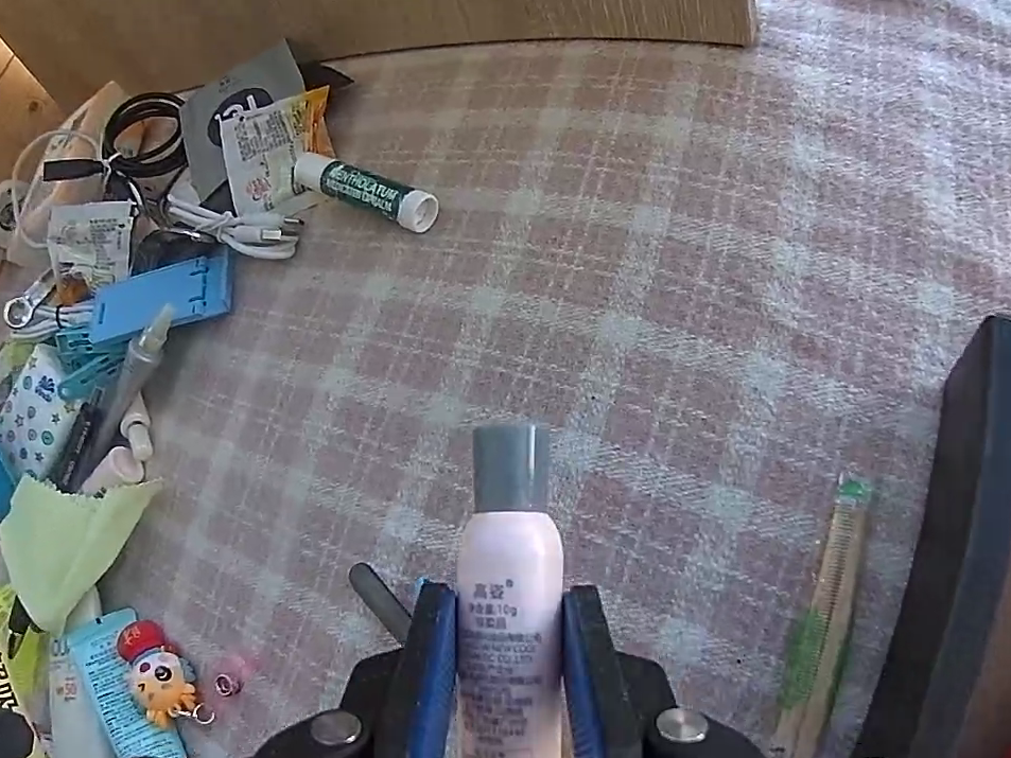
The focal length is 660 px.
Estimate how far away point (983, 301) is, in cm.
15.5
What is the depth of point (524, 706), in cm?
10.9
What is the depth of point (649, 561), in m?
0.18
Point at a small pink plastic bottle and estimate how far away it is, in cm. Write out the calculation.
Position in the image: (508, 585)
Endpoints: (459, 610), (560, 610)
Size in pixels = 560 - 459 = 101 px
True size ≈ 1.8 cm
Depth = focal length · true size / size in pixels = 660 · 1.8 / 101 = 11.8 cm
